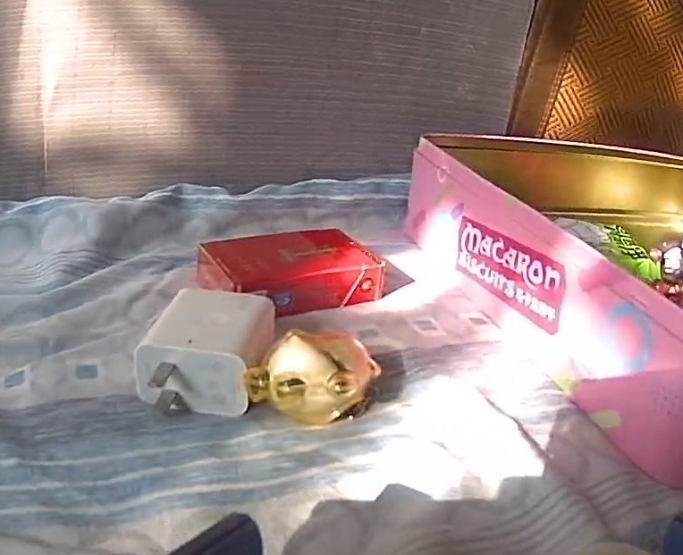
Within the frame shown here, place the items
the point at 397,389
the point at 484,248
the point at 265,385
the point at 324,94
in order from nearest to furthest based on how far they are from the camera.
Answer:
1. the point at 265,385
2. the point at 397,389
3. the point at 484,248
4. the point at 324,94

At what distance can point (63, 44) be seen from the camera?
0.379m

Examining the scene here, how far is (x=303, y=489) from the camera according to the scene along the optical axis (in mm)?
222

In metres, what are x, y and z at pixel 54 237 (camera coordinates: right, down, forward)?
(-0.178, -0.029, 0.384)

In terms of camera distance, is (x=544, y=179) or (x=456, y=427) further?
(x=544, y=179)

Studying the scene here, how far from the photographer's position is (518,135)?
519mm

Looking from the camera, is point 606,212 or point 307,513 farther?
point 606,212

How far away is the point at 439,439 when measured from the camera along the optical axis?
250 millimetres

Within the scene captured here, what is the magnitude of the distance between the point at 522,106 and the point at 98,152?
320mm

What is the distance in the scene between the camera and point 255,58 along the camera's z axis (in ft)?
1.412

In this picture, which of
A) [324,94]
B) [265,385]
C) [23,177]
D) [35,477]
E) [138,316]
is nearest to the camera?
[35,477]

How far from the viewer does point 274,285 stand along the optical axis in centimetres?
33.1

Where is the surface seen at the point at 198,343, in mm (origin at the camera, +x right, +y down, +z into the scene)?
(-56, 25, 255)

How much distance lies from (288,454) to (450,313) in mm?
151

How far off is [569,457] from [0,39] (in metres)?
0.398

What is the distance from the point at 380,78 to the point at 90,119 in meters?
0.204

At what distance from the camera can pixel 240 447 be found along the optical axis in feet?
0.783

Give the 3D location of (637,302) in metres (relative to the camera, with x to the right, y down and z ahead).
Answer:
(0.117, 0.008, 0.246)

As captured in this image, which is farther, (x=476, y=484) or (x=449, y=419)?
(x=449, y=419)

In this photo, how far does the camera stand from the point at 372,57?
459mm

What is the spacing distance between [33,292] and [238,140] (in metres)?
0.182

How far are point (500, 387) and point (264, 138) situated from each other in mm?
257

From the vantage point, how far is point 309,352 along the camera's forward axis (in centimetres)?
24.9
